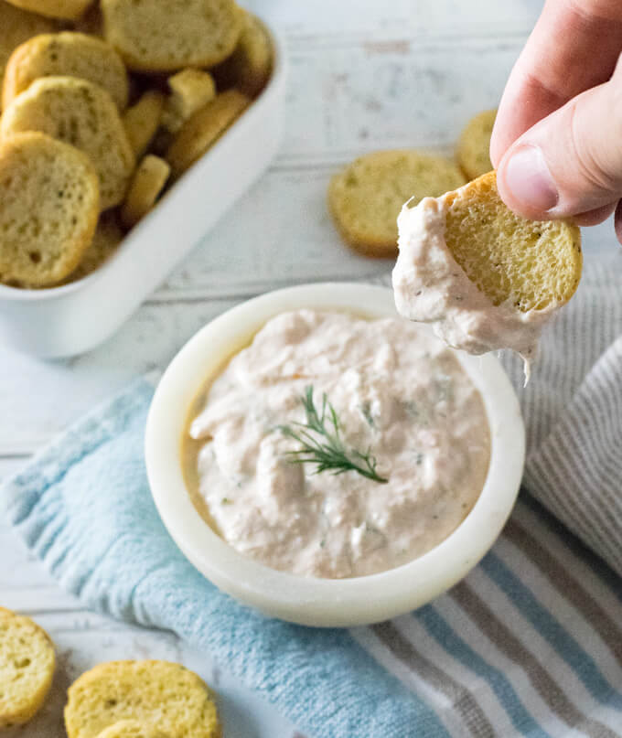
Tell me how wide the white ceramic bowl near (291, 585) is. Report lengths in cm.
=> Best guess: 11.1 centimetres.
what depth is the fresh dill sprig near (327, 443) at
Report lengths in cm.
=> The fresh dill sprig near (327, 443) sits about 44.7 centimetres away.
